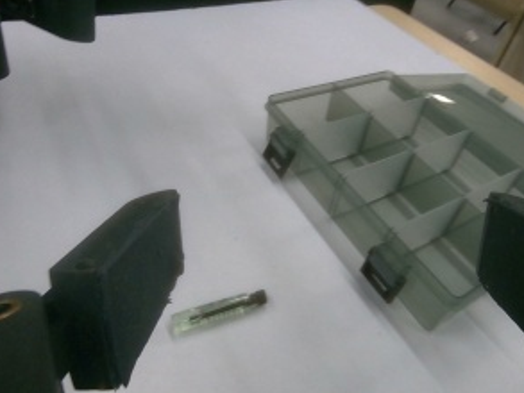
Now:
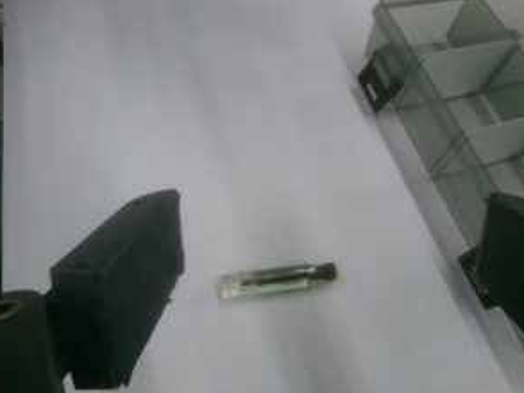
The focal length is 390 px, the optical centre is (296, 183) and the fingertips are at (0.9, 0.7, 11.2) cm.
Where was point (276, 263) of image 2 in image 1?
[217, 298]
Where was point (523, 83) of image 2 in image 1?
[387, 144]
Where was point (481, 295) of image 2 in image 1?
[383, 294]
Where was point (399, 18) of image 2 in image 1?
[286, 109]
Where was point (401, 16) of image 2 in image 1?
[287, 108]
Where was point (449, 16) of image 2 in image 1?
[323, 105]
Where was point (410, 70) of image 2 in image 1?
[298, 142]
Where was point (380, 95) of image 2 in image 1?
[281, 164]
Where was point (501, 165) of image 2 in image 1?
[383, 202]
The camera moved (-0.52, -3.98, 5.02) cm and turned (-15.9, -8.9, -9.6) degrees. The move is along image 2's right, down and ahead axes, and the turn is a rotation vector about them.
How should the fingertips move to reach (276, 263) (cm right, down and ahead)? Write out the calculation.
Same point in image 1: (217, 298)
Lens distortion: small
With the camera's turn undone = (217, 298) rotated by (15.9, 8.9, 9.6) degrees = (272, 177)
Parallax in y = 177 − 263 = -86 px
Pixels from centre = 177 − 183 = -6 px
Depth = (focal length × move down − pixels from centre × move ahead) / parallax = (390 × (-3.98) − (-6) × 5.02) / (-86) = (-1552.2 − (-30.12)) / (-86) = -1522.08 / (-86) = 17.7 cm
Right of the camera = (x − centre x) × depth / focal length = (276 − 296) × 17.7 / 390 = -0.9 cm
Down from the camera = (y − centre y) × depth / focal length = (263 − 183) × 17.7 / 390 = 3.6 cm
From the fingertips = (right, down, depth) − fingertips = (-0.9, 3.6, 17.7) − (0.9, 0.7, 11.2) = (-1.8, 2.9, 6.5) cm
Between the fingers? no
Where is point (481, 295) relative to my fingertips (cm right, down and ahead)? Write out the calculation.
Same point in image 1: (383, 294)
Lens distortion: small
With the camera's turn undone = (383, 294) rotated by (15.9, 8.9, 9.6) degrees = (433, 203)
Parallax in y = 203 − 295 = -92 px
Pixels from centre = 203 − 183 = 20 px
Depth = (focal length × move down − pixels from centre × move ahead) / parallax = (390 × (-3.98) − 20 × 5.02) / (-92) = (-1552.2 − 100.4) / (-92) = -1652.6 / (-92) = 18.0 cm
Right of the camera = (x − centre x) × depth / focal length = (481 − 296) × 18.0 / 390 = 8.5 cm
Down from the camera = (y − centre y) × depth / focal length = (295 − 183) × 18.0 / 390 = 5.2 cm
From the fingertips = (right, down, depth) − fingertips = (8.5, 5.2, 18.0) − (0.9, 0.7, 11.2) = (7.6, 4.5, 6.8) cm
Between the fingers? no
